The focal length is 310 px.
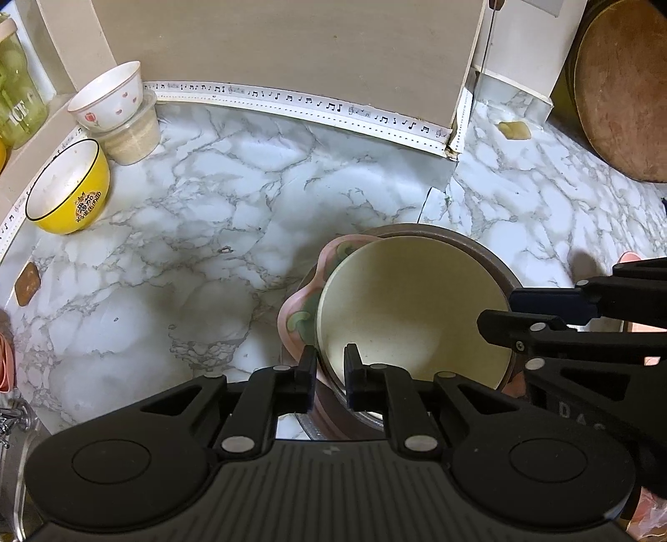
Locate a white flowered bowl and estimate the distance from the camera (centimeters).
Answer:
[109,96], 24.6 centimeters

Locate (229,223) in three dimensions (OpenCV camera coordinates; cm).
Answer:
(-10.3, -5.5, 30.6)

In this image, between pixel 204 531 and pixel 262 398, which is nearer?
pixel 204 531

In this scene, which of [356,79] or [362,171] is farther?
[362,171]

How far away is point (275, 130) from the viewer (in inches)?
13.19

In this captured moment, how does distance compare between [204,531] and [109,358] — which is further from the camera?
[109,358]

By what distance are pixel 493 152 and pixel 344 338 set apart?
35.2 centimetres

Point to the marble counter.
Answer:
[200, 234]

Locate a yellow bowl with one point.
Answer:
[67,194]

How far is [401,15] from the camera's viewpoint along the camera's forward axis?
0.177 metres

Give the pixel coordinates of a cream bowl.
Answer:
[413,309]

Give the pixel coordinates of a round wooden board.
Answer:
(621,88)

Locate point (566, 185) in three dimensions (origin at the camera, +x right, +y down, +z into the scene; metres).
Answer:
(0.338, -0.131, 0.336)

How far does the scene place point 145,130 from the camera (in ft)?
1.105

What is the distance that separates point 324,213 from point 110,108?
0.293 m

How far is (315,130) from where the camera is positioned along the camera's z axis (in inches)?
12.30

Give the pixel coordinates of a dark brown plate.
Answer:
[496, 263]

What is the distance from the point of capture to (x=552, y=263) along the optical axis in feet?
0.927

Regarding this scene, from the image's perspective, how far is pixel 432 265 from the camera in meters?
0.178

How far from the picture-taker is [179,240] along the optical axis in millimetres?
299

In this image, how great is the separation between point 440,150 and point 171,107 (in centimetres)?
35.8

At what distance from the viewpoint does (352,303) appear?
168mm

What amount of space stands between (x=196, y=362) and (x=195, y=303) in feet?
0.182
